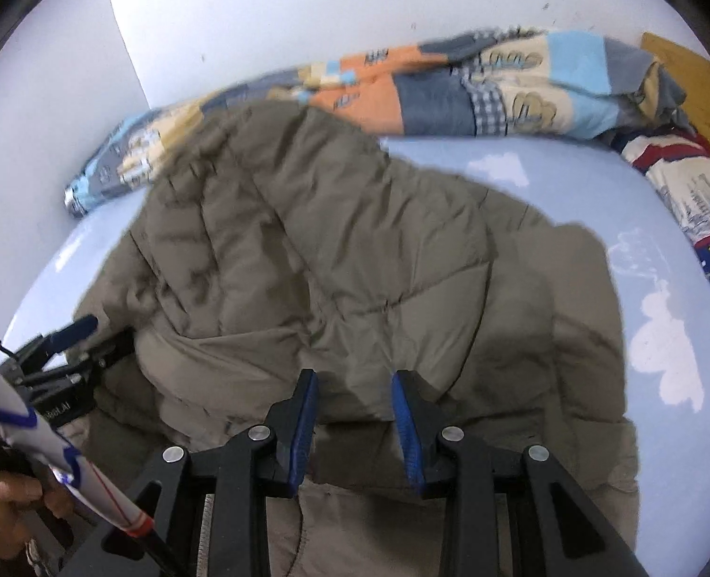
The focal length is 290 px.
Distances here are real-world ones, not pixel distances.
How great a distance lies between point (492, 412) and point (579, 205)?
0.315m

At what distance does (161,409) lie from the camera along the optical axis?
0.425ft

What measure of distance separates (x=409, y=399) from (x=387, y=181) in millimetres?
119

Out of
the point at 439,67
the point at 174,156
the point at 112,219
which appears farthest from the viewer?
the point at 112,219

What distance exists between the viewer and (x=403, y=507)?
0.354ft

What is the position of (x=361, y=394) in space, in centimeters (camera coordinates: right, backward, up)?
(0.3, -11.5, -4.4)

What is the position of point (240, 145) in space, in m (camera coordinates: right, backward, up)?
(-0.074, -0.163, 0.094)

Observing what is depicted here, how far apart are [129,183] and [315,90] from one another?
1.747 ft

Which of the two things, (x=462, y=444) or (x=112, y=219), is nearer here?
(x=462, y=444)

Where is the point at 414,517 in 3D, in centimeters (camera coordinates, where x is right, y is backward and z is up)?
(2.9, -10.4, -10.8)

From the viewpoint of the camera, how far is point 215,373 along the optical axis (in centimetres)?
11.7

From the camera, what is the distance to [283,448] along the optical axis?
0.069 meters

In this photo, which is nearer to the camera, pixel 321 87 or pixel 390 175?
pixel 390 175

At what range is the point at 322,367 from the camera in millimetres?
123

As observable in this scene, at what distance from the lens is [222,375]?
11.7 cm

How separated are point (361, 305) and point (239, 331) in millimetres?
59

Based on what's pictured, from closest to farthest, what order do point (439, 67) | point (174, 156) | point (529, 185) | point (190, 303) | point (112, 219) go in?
point (190, 303) < point (174, 156) < point (529, 185) < point (439, 67) < point (112, 219)

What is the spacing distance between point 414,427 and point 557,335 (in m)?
0.115

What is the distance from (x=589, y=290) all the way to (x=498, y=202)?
11.7 centimetres

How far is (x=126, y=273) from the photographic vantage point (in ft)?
0.449

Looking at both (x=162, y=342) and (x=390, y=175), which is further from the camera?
(x=390, y=175)

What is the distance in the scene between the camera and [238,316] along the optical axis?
0.420ft

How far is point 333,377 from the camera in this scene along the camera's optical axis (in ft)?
0.395
